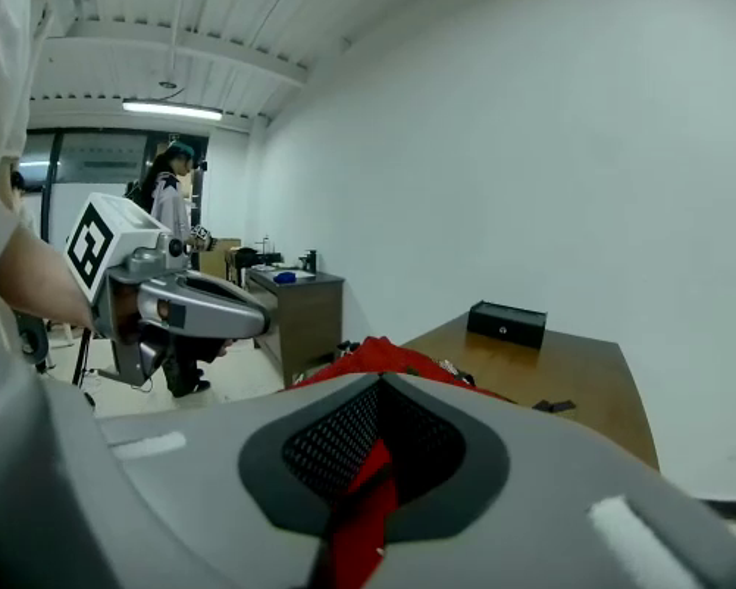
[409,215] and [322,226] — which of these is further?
[322,226]

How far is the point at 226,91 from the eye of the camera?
1.959 meters

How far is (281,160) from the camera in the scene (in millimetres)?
2233

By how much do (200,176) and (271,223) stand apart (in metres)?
1.716

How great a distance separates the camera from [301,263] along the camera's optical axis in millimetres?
1869

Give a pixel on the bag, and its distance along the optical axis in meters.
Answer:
(407, 360), 0.294 meters

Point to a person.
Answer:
[175,193]

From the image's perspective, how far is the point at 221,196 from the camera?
2996 millimetres

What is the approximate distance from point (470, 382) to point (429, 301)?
0.776 meters

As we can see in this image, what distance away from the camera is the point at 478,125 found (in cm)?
71.6

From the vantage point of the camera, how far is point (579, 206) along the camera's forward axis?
0.524 m

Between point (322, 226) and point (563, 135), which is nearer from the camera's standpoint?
point (563, 135)

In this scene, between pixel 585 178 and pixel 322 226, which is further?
pixel 322 226

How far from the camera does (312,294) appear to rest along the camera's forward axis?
1.427m

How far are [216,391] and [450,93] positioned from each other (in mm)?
2237

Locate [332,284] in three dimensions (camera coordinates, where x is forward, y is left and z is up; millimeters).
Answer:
(1519, 242, 69)

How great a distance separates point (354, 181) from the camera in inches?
52.81

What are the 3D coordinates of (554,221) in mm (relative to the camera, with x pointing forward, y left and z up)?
(599, -651, 244)

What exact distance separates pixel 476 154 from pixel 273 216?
234.9cm
